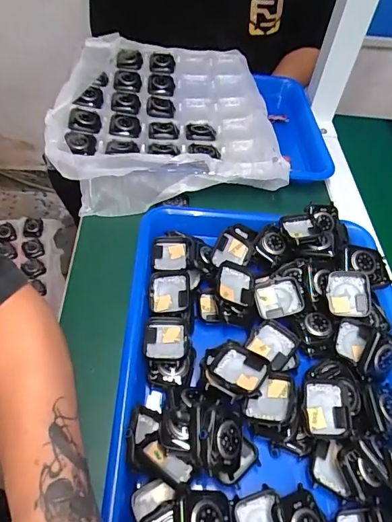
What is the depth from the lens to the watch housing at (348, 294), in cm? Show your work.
Edge pixels: (348, 271), (348, 317)
Real size parallel to the image plane ≈ 4.2 cm
Apparent size = 317 − 271 = 46 px
Focal length ≈ 410 px
Distance from the camera = focal length × real size / apparent size = 410 × 4.2 / 46 = 37.4 cm
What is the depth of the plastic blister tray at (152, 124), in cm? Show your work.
Edge pixels: (46, 160), (288, 162)
Real size parallel to the image plane ≈ 33.8 cm
Apparent size = √((288 − 46)² + (162 − 160)²) = 242 px
Distance from the camera = focal length × real size / apparent size = 410 × 33.8 / 242 = 57.3 cm
